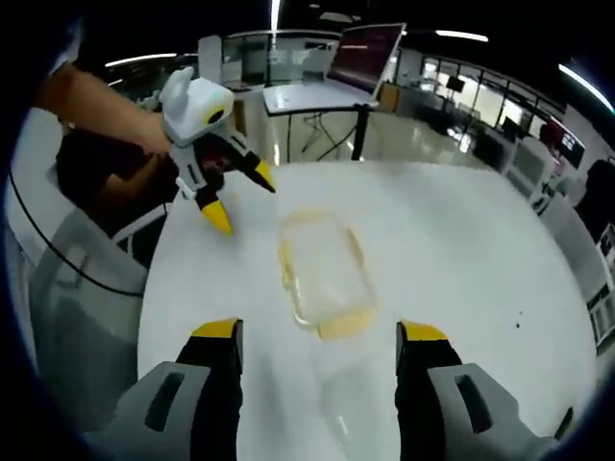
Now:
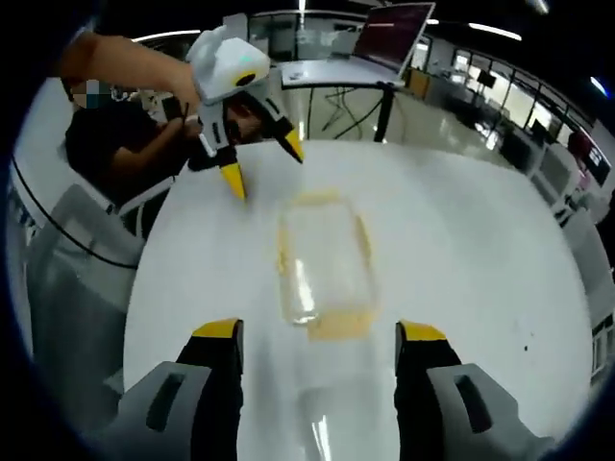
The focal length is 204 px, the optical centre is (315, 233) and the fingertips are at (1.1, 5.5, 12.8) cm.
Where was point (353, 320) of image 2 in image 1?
[355, 318]
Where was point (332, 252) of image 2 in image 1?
[328, 260]
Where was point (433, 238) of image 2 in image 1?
[418, 242]
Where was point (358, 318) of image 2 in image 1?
[360, 316]
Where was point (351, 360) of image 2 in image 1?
[355, 355]
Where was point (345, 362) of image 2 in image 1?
[349, 358]
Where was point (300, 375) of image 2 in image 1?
[306, 373]
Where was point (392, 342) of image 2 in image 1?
[393, 340]
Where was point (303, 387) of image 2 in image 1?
[309, 385]
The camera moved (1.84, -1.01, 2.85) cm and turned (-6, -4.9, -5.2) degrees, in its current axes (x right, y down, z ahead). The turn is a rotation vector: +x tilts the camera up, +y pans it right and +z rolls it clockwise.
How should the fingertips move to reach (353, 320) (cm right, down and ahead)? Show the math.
Match in image 1: (355, 318)
Lens distortion: small
Corrected for the turn = (355, 318) rotated by (6, 4.9, 5.2) degrees = (365, 299)
Shift in y = 299 - 320 = -21 px
Pixels from centre = 299 - 233 = 66 px
Depth = (focal length × move down - pixels from centre × move ahead) / shift = (204 × (-1.01) - 66 × 2.85) / (-21) = (-206.04 - 188.1) / (-21) = -394.14 / (-21) = 18.8 cm
Right of the camera ≈ 3.8 cm
Down from the camera ≈ 8.6 cm
From the fingertips = (right, down, depth) - fingertips = (3.8, 8.6, 18.8) - (1.1, 5.5, 12.8) = (2.7, 3.1, 6.0) cm
If I closed now, would that point be between the fingertips? no
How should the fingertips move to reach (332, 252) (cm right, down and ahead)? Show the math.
Match in image 1: (328, 260)
Lens distortion: small
Corrected for the turn = (328, 260) rotated by (6, 4.9, 5.2) degrees = (344, 240)
Shift in x = 344 - 332 = 12 px
Pixels from centre = 344 - 315 = 29 px
Depth = (focal length × move right - pixels from centre × move ahead) / shift = (204 × 1.84 - 29 × 2.85) / 12 = (375.36 - 82.65) / 12 = 292.71 / 12 = 24.4 cm
Right of the camera = (x - centre x) × depth / focal length = (332 - 315) × 24.4 / 204 = 2.0 cm
Down from the camera = (y - centre y) × depth / focal length = (252 - 233) × 24.4 / 204 = 2.3 cm
From the fingertips = (right, down, depth) - fingertips = (2.0, 2.3, 24.4) - (1.1, 5.5, 12.8) = (0.9, -3.2, 11.6) cm
If I closed now, would that point be between the fingertips? no
